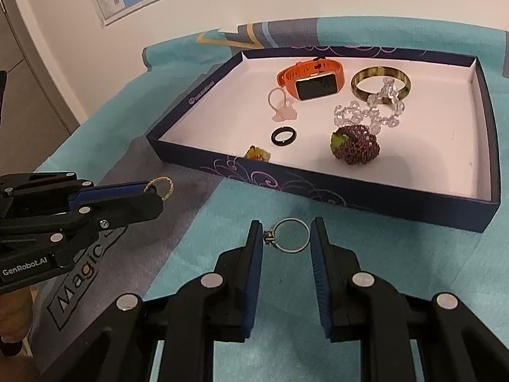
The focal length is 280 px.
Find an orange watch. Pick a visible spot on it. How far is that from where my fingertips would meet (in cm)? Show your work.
Where the fingertips would meet: pixel (287, 236), depth ≈ 12.9 cm
Orange watch: pixel (314, 78), depth ≈ 26.5 cm
Ahead = object depth − fingertip depth = 26.5 − 12.9 = 13.6 cm
Right of the fingertips ≈ 2.8 cm
Down from the fingertips ≈ -11.7 cm
Straight-line distance = √(ahead² + right² + down²) = √(13.6² + 2.8² + (-11.7)²) = 18.2 cm
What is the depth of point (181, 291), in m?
0.072
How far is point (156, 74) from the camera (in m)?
0.496
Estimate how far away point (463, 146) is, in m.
0.187
